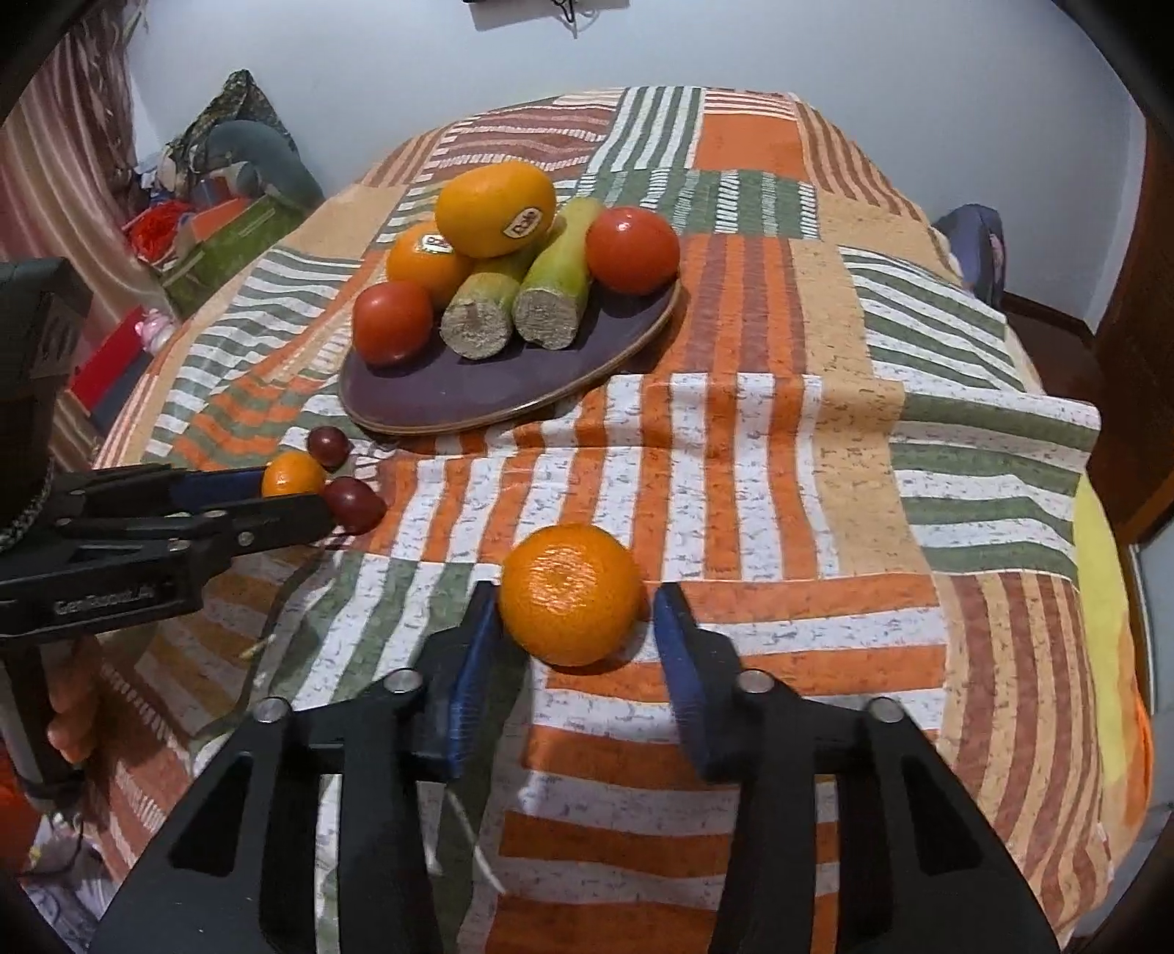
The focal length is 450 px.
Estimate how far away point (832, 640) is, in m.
0.102
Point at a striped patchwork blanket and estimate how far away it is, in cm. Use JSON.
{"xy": [837, 448], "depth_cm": 15.1}
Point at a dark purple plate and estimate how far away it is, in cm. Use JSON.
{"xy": [442, 392], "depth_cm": 21.4}
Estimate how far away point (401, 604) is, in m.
0.142
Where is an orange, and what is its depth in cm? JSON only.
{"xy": [569, 597], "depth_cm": 10.5}
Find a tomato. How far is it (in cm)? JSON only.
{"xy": [633, 249], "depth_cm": 18.5}
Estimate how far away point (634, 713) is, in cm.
10.4
